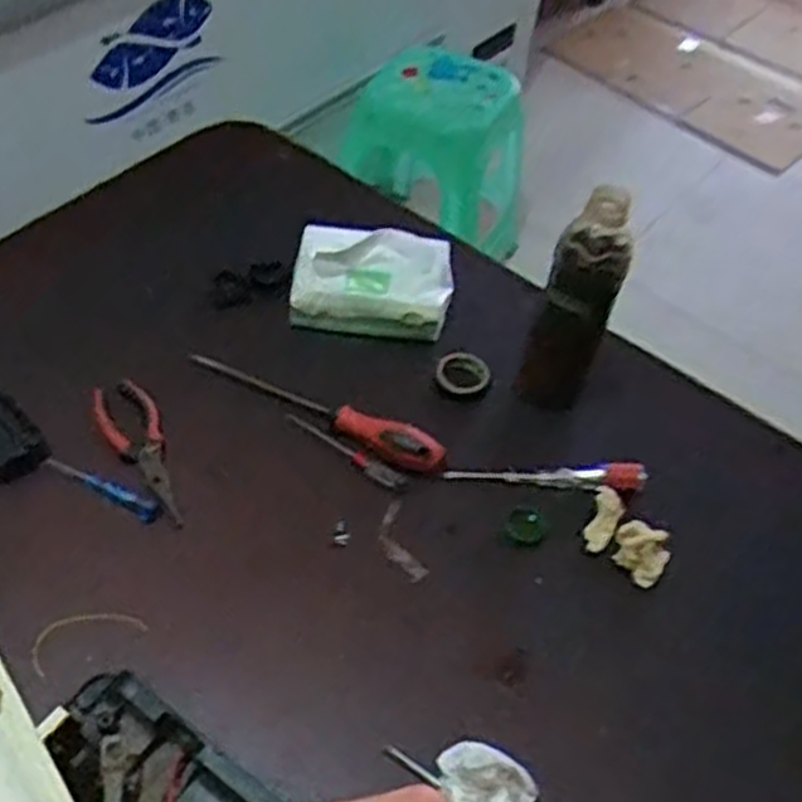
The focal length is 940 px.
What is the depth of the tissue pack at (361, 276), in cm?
89.7
